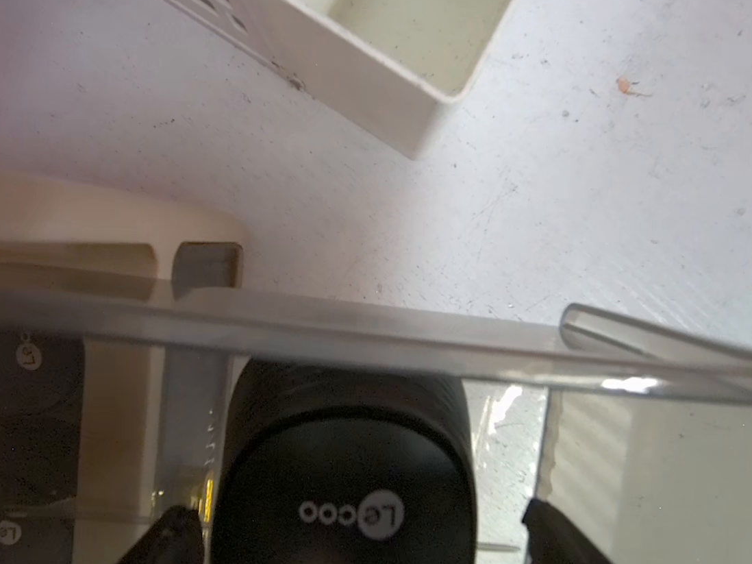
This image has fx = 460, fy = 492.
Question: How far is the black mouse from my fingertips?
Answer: 1 cm

